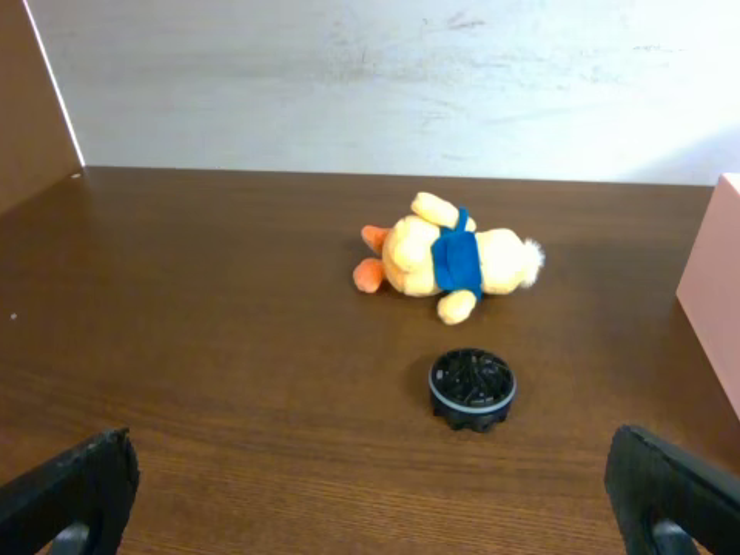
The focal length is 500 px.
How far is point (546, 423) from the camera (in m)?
0.301
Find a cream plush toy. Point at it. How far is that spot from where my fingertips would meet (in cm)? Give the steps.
Where the fingertips would meet: at (370, 456), depth ≈ 9.5 cm
Cream plush toy: at (440, 256), depth ≈ 37.8 cm
Ahead = object depth − fingertip depth = 37.8 − 9.5 = 28.3 cm
Right of the fingertips ≈ 5.0 cm
Down from the fingertips ≈ -5.0 cm
Total distance = √(ahead² + right² + down²) = √(28.3² + 5.0² + (-5.0)²) = 29.2 cm
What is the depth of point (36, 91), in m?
0.610
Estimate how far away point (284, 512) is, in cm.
26.0
